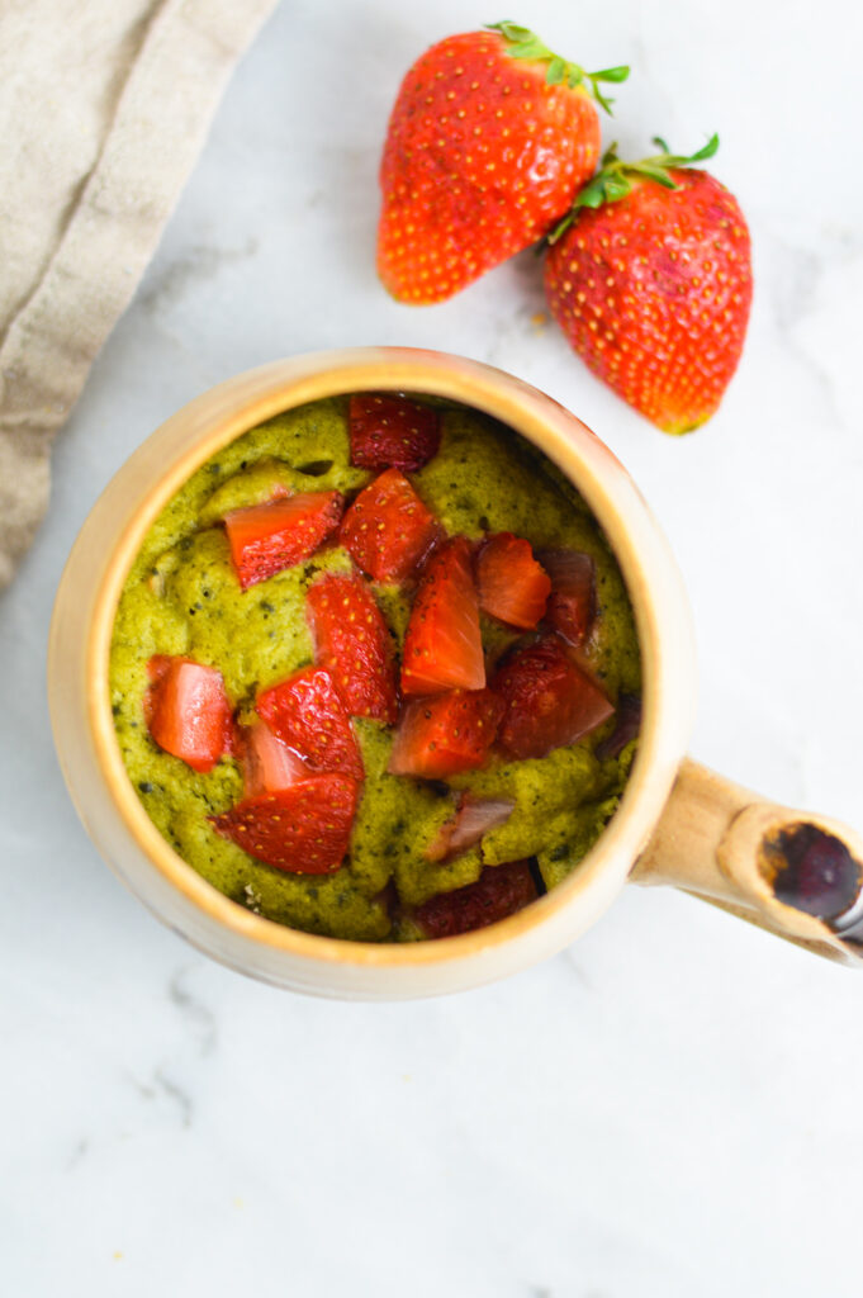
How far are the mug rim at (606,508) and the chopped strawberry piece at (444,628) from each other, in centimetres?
3.4 centimetres
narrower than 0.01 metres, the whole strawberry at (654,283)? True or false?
false
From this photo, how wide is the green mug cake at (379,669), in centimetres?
8.0 centimetres
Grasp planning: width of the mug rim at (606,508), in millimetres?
86 millimetres
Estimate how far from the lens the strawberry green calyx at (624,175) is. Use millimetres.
300 millimetres
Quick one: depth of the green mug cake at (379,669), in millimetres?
277 millimetres
